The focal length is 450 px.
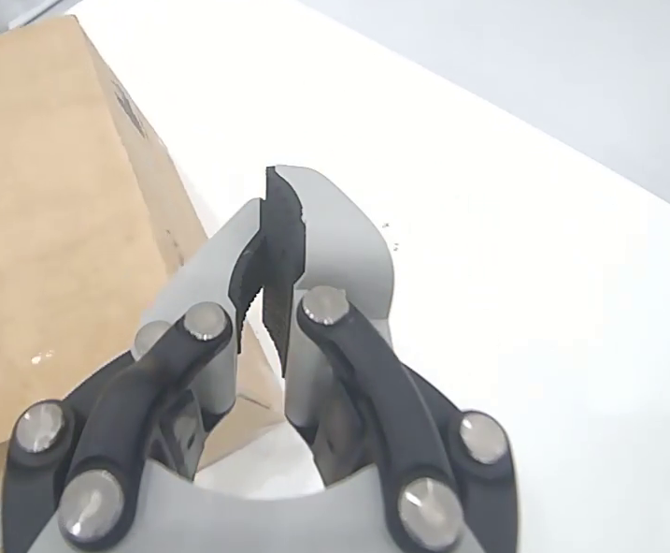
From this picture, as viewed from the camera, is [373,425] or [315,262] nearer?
[373,425]

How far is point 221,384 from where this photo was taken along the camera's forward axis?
0.089 meters

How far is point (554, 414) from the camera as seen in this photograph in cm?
30.2

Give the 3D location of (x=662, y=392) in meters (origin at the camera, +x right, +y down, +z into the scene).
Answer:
(0.194, 0.069, 0.295)

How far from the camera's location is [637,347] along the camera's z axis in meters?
0.306

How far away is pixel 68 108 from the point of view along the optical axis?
0.245m

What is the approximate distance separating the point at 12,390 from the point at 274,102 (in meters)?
0.357

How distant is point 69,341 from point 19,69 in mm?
213

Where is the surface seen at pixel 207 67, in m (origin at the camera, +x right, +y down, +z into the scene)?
(-0.151, -0.241, 0.484)

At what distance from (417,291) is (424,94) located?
0.195 m

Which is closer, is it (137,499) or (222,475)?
(137,499)

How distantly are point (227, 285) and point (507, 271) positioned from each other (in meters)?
0.283

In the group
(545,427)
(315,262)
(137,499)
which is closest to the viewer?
(137,499)

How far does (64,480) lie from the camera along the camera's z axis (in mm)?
65

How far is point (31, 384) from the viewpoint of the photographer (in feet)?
0.590

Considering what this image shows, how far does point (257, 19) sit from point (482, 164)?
13.11 inches

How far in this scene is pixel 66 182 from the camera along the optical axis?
220 mm

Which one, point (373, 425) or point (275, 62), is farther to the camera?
point (275, 62)

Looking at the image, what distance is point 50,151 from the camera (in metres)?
0.230

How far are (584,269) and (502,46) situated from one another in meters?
1.119

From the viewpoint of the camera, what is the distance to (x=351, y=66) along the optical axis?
0.445 meters

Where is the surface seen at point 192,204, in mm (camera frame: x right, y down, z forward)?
(-137, -65, 410)

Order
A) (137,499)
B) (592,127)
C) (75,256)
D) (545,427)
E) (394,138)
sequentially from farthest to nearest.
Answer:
(592,127)
(394,138)
(545,427)
(75,256)
(137,499)
